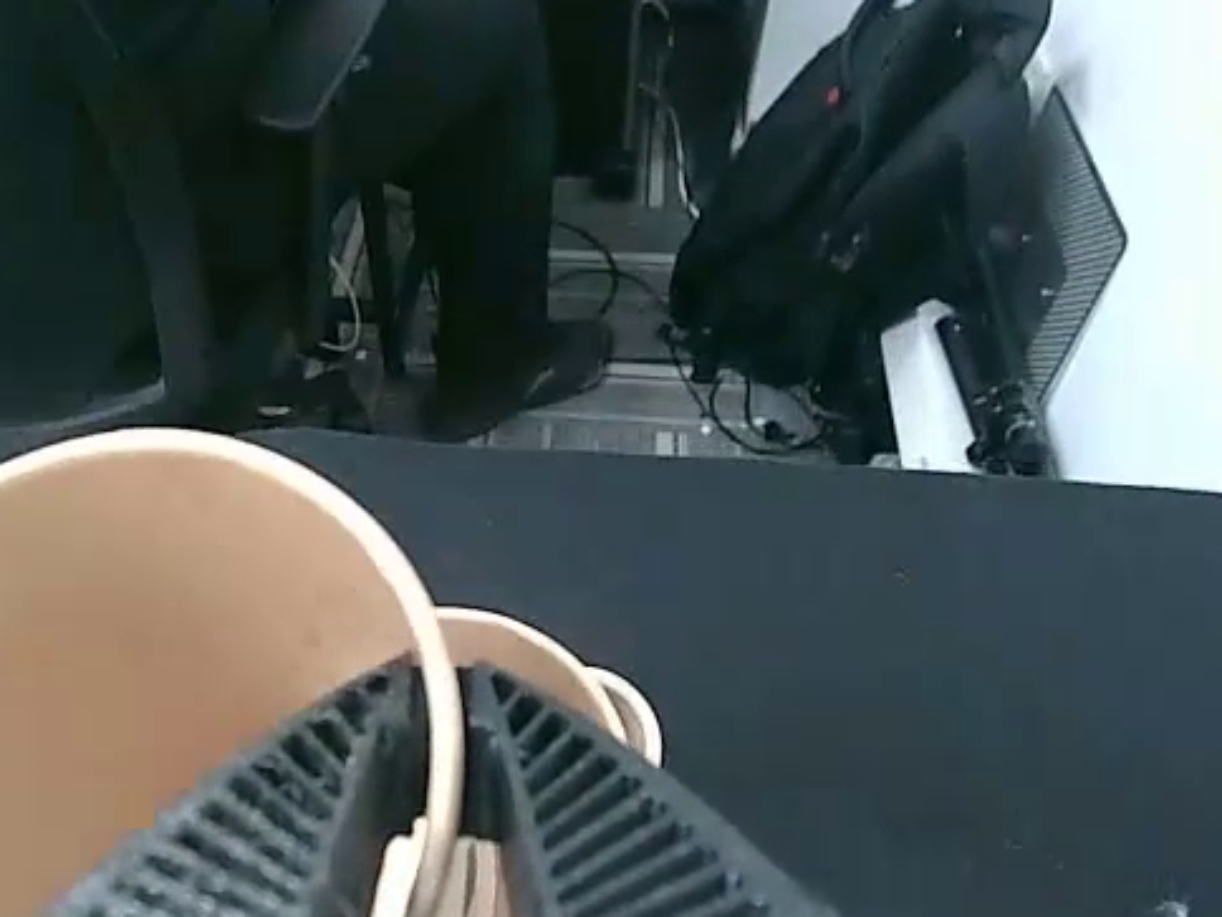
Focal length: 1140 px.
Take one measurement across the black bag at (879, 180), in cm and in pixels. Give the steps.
True span ≈ 20.1 cm
Opposite edges: (770, 107), (957, 232)
Span in pixels = √((957 - 770)² + (232 - 107)²) = 225 px
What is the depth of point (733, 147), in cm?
126.8
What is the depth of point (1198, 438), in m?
0.74
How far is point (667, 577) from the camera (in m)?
0.42
